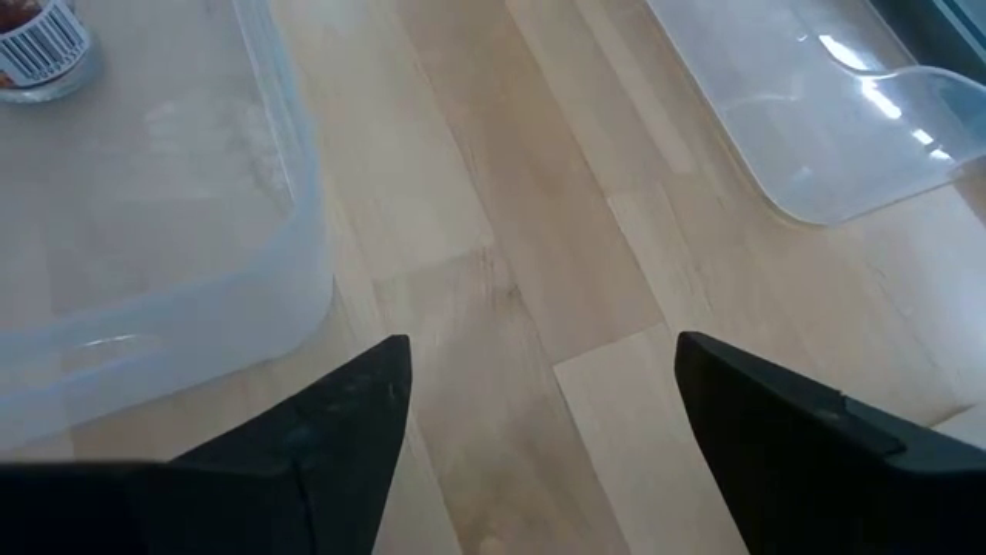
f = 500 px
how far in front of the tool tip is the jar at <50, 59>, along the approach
about 3in
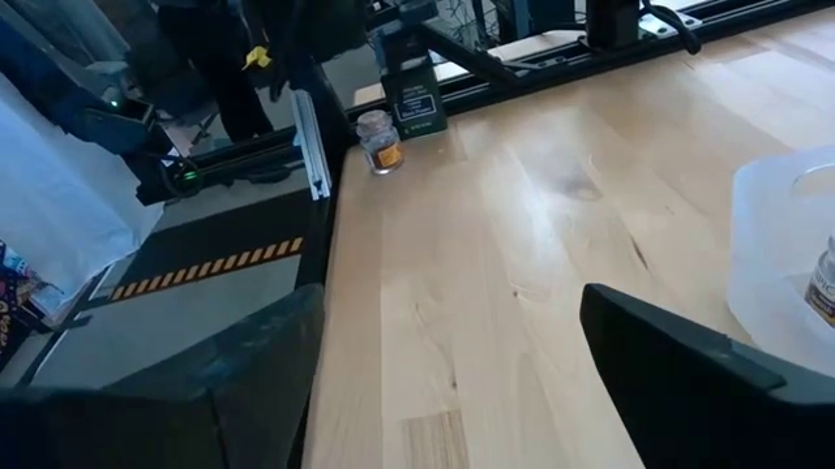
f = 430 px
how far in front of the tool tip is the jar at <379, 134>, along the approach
about 14in
